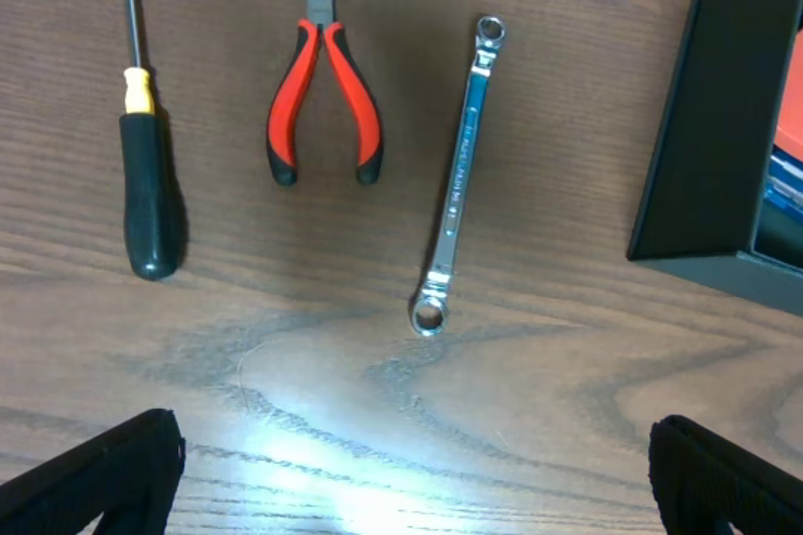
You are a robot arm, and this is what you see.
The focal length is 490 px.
Estimate from the photo: is the wrench at column 455, row 171 more than 300 mm from the gripper's fingertips in a straight line? Return JSON.
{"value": false}
To put the wrench at column 455, row 171 where the screwdriver at column 142, row 165 is, should it go right or left in the photo? Return JSON.
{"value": "left"}
